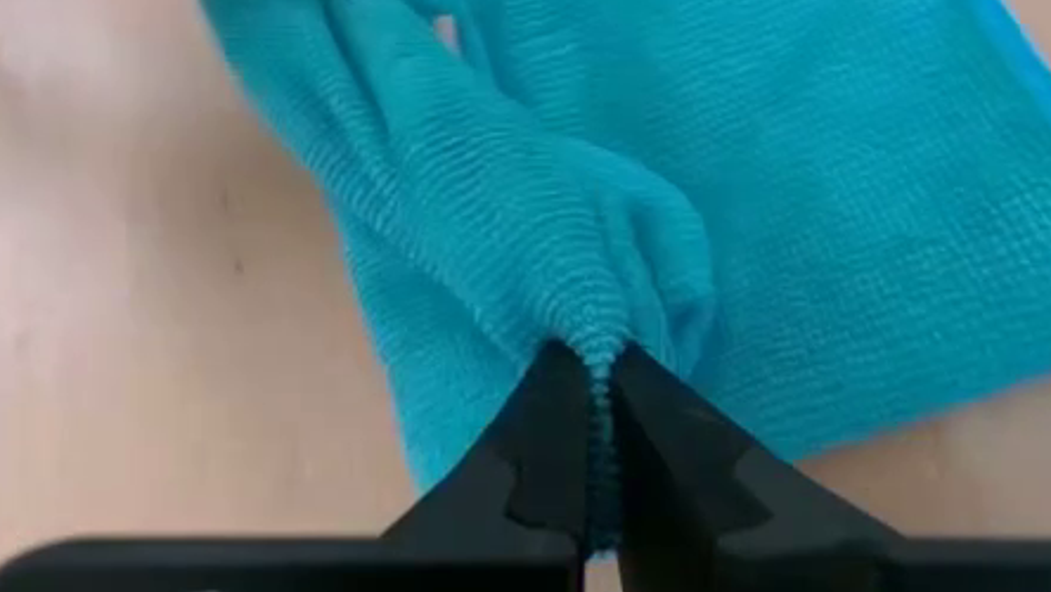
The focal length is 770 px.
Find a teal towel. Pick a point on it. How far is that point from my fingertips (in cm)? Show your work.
Where the fingertips would meet: at (600, 392), depth ≈ 10.9 cm
Teal towel: at (789, 145), depth ≈ 13.1 cm
Ahead = object depth − fingertip depth = 13.1 − 10.9 = 2.2 cm
Right of the fingertips ≈ 3.5 cm
Down from the fingertips ≈ -3.8 cm
Straight-line distance = √(ahead² + right² + down²) = √(2.2² + 3.5² + (-3.8)²) = 5.6 cm
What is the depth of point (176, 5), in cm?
19.1
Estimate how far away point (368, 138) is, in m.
0.14
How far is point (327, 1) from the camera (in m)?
0.17
